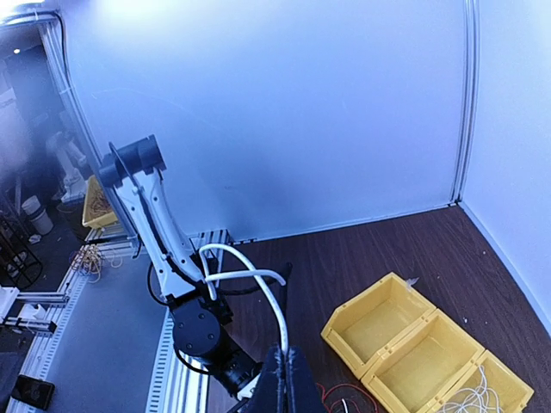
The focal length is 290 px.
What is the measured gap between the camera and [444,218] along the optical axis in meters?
0.731

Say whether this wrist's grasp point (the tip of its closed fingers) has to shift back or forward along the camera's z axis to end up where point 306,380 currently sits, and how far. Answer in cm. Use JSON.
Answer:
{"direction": "back", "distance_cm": 2.3}

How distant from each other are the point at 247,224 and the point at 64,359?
65.2 centimetres

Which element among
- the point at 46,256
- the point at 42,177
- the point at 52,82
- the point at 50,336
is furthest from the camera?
the point at 42,177

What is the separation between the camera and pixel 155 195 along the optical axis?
35.9 cm

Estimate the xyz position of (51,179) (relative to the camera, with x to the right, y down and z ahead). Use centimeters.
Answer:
(-266.0, -29.4, 267.5)

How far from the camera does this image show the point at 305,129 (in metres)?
0.691

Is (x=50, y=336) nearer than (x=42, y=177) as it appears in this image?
Yes

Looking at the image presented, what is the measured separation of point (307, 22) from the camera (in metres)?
0.542

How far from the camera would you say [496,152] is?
0.586 meters

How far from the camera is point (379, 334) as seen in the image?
0.508 m

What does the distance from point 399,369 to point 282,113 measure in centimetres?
59.7

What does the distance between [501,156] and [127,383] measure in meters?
1.004

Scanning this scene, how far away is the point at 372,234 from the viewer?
2.433 ft

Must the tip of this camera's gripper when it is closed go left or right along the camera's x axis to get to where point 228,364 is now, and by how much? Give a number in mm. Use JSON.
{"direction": "left", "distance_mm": 66}

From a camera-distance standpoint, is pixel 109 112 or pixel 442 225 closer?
pixel 109 112

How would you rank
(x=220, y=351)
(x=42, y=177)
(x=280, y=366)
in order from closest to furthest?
(x=280, y=366)
(x=220, y=351)
(x=42, y=177)

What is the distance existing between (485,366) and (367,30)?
702mm

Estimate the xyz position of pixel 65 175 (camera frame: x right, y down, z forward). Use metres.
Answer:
(-1.031, -0.142, 1.144)

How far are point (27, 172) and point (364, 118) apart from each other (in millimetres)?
3491

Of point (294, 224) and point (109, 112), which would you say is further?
point (294, 224)

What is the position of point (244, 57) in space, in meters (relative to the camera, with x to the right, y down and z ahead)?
(-0.076, -0.323, 0.582)

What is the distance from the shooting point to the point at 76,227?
1.279 m

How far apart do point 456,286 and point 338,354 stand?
306mm

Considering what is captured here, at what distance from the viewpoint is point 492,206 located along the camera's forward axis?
0.637 meters

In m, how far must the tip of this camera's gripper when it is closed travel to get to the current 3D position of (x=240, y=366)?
0.284

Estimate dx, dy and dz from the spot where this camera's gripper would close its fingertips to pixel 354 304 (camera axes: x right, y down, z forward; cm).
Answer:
(13.4, 12.7, 40.9)
